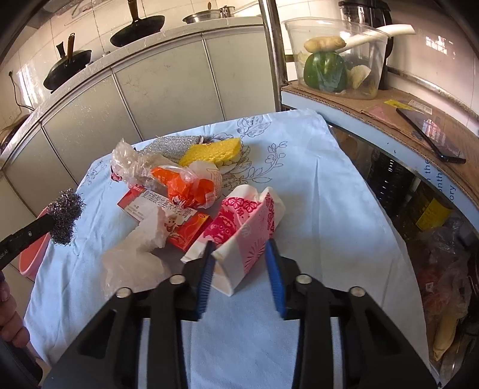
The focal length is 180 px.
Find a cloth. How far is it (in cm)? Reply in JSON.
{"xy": [335, 230], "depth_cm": 14.8}
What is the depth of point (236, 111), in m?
0.846
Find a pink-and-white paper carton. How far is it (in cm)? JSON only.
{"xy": [242, 237], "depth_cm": 11.8}
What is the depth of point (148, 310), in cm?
6.2
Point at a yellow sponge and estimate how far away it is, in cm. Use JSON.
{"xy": [218, 153], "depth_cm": 21.5}
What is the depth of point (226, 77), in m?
0.710
